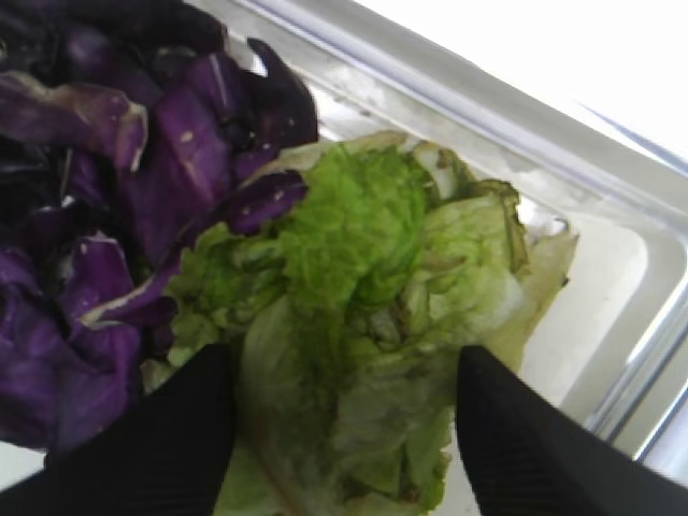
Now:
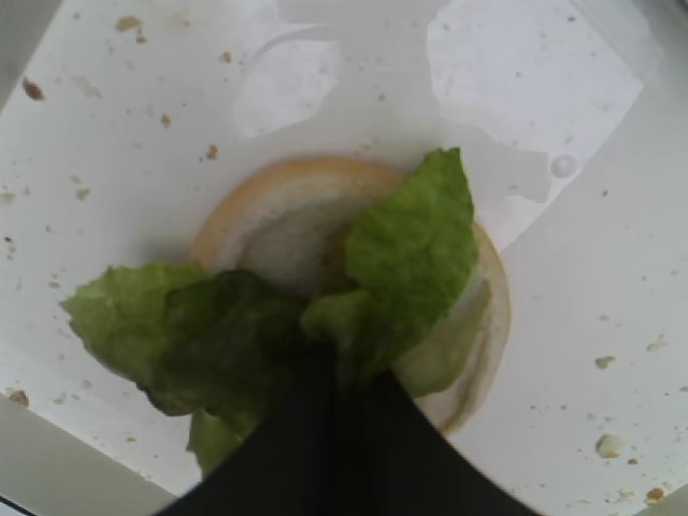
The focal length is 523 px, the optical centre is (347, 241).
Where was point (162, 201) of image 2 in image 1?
out of view
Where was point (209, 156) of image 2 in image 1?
out of view
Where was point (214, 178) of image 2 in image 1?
out of view
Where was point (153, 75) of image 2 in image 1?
out of view
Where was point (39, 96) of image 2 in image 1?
out of view
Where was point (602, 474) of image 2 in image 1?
out of view
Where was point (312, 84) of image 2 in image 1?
out of view
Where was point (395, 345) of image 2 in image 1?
moved
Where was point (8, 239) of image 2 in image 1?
out of view
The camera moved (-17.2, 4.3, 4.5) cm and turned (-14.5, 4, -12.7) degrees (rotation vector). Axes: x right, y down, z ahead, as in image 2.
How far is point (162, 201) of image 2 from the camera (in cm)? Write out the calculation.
In image 1: out of view, so can't triangulate
Estimated depth ~ 14.3 cm
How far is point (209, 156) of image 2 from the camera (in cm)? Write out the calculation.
In image 1: out of view, so can't triangulate
Estimated depth ~ 13.7 cm
